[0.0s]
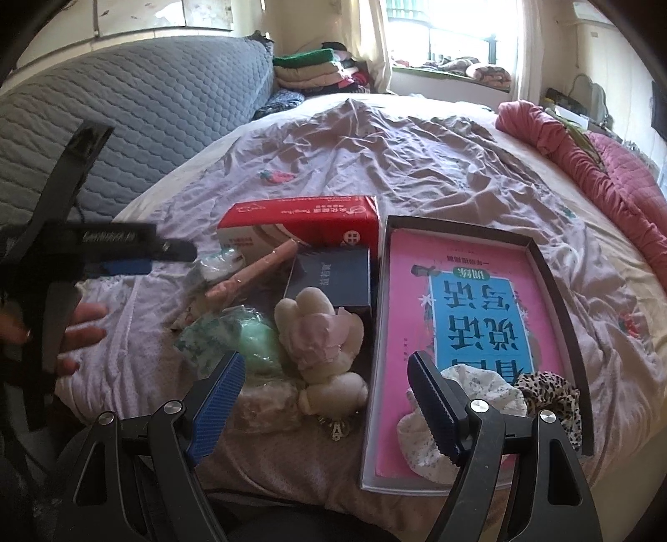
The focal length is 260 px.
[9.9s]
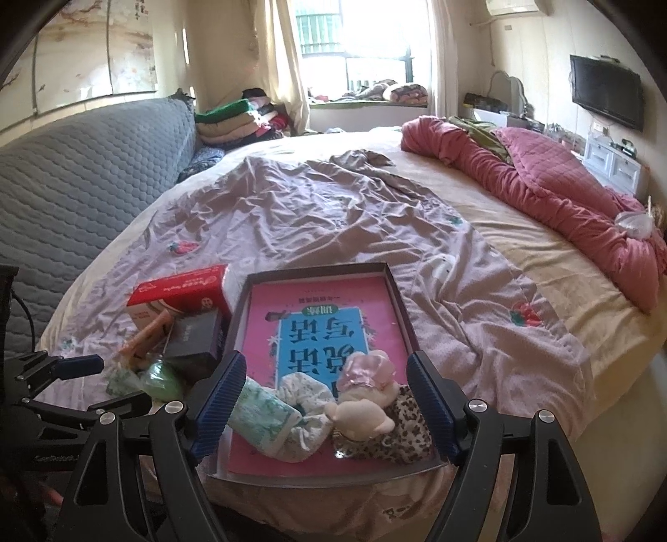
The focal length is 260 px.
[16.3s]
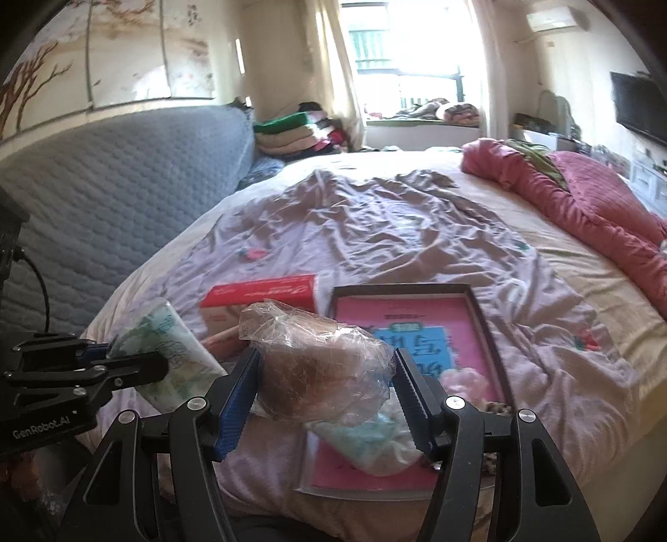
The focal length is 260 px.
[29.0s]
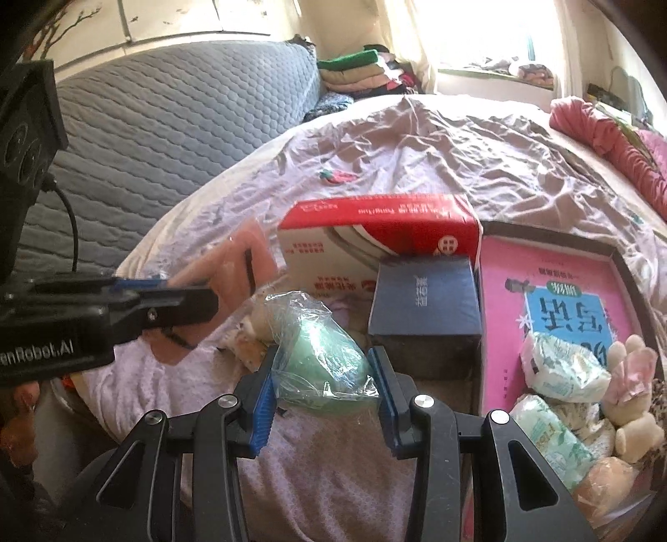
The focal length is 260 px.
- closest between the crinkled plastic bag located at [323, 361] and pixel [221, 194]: The crinkled plastic bag located at [323, 361].
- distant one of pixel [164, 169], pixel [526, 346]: Pixel [164, 169].
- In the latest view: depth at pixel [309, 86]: 1203 millimeters.
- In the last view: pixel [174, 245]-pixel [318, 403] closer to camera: Pixel [318, 403].
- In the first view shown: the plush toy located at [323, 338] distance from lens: 184 millimeters.
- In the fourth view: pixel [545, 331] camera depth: 167 millimeters.
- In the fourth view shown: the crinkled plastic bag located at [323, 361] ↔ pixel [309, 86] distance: 1652 millimeters.
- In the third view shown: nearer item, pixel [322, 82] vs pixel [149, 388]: Pixel [149, 388].
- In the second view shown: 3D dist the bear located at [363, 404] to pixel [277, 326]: 181 millimeters.
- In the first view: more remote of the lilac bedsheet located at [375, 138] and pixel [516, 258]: The lilac bedsheet located at [375, 138].
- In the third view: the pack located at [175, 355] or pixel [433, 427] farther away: The pack located at [175, 355].
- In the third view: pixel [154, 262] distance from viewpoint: 679 millimeters.
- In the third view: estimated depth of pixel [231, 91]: 1692 millimeters.
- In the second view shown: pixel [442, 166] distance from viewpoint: 901 millimeters.
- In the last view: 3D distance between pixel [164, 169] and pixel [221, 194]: 216 millimeters.
